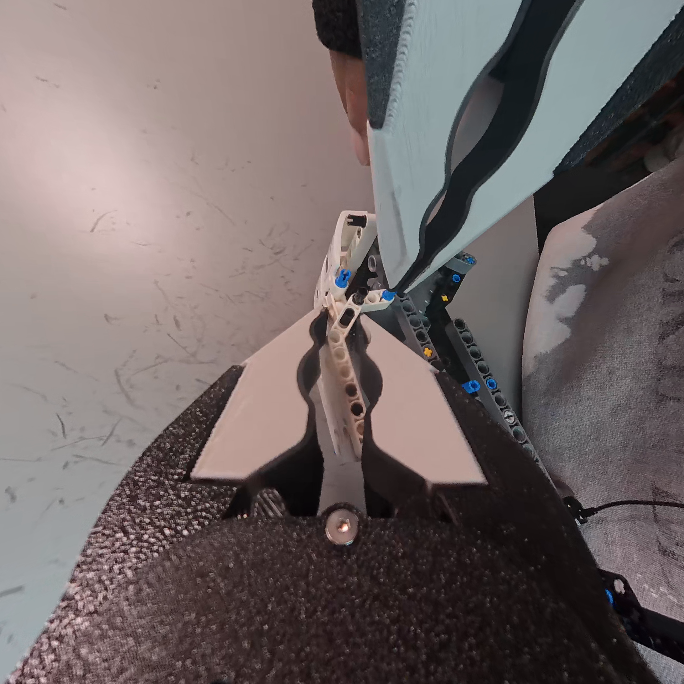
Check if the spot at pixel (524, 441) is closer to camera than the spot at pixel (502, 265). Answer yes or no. Yes.
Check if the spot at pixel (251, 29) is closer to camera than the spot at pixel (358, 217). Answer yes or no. No.
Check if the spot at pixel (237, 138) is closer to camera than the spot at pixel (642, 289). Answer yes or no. No.
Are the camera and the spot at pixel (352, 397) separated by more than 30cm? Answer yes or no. No.
